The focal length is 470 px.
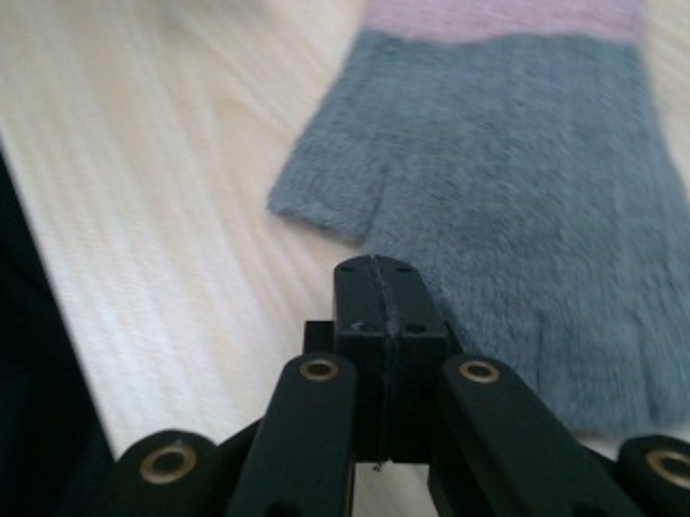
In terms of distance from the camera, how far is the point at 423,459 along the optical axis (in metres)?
0.077

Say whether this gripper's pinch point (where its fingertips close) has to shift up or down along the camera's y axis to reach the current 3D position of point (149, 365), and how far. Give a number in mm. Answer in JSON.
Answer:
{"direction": "down", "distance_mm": 21}

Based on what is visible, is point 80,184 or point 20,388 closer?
point 80,184

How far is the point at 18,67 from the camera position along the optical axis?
0.532 ft

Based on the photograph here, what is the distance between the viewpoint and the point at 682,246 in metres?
0.123

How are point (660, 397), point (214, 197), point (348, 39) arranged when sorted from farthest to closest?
point (348, 39) → point (214, 197) → point (660, 397)

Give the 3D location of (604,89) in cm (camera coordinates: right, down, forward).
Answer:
(7.8, -5.1, 14.3)

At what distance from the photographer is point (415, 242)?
128mm

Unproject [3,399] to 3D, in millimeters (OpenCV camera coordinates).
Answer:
(-150, 62, 197)

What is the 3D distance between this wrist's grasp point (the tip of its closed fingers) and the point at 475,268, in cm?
3.2

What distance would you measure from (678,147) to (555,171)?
0.115 ft

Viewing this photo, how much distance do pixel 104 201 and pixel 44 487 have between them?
136mm

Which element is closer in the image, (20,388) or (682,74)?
(682,74)

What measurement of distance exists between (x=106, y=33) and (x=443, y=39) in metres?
0.120

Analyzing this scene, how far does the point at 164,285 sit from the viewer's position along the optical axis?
0.126 metres

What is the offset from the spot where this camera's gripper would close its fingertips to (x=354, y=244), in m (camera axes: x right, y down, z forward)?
(-0.001, -0.010, 0.016)

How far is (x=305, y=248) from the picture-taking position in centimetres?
12.8

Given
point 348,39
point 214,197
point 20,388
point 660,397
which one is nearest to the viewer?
point 660,397

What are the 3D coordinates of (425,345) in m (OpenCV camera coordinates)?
(0.013, 0.014, 0.074)

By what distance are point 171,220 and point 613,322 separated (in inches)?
4.73

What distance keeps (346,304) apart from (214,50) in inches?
4.69

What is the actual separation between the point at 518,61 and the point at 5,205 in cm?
24.1

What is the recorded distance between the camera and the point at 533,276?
0.122 m

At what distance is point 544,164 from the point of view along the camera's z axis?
0.441 ft

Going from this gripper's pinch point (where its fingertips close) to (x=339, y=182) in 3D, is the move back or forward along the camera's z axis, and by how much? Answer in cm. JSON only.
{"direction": "forward", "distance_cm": 2.3}

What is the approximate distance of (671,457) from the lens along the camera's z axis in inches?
2.22

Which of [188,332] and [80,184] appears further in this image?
[80,184]
